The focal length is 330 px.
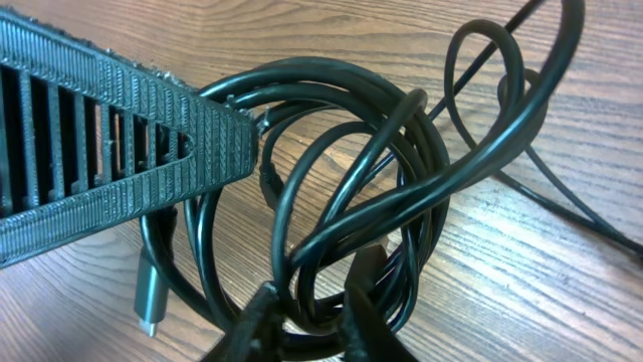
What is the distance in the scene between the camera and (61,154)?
2.77 inches

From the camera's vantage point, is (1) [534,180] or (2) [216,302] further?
(1) [534,180]

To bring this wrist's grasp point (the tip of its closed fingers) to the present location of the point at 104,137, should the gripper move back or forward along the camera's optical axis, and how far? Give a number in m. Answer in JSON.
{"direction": "back", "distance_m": 0.022}

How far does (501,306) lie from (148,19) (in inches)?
18.27

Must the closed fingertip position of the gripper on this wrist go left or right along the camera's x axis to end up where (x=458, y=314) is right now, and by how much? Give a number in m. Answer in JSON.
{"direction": "right", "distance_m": 0.090}

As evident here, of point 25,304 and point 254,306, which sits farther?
point 25,304

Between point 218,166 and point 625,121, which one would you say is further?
point 625,121

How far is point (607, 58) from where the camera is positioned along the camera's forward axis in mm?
214

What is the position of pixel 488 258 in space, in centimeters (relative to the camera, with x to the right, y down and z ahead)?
(11.0, 5.2, 21.0)

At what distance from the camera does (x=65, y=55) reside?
0.217 ft

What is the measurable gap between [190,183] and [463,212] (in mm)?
194

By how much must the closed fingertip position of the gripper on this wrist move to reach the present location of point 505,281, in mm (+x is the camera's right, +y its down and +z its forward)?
(118, 29, 109)

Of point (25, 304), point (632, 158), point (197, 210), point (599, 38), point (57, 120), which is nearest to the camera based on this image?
point (57, 120)

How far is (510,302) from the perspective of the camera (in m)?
0.20

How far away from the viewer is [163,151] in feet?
0.26

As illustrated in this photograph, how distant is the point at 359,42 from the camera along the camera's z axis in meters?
0.28

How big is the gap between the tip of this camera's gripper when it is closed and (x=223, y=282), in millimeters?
199

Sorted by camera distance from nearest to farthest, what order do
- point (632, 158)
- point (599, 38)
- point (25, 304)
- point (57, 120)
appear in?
1. point (57, 120)
2. point (632, 158)
3. point (599, 38)
4. point (25, 304)

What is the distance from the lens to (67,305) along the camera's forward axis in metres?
0.33

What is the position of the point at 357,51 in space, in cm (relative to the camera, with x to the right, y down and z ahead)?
(3.3, -11.0, 28.1)

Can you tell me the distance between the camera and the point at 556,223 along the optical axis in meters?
0.20

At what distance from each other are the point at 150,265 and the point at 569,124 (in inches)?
9.92

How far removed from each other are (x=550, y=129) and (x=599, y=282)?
0.320 feet

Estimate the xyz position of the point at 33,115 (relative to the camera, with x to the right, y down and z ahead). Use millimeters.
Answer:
(-60, -13, 68)

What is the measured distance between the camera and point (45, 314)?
335mm

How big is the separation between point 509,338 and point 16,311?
0.47 metres

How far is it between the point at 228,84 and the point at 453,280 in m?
0.19
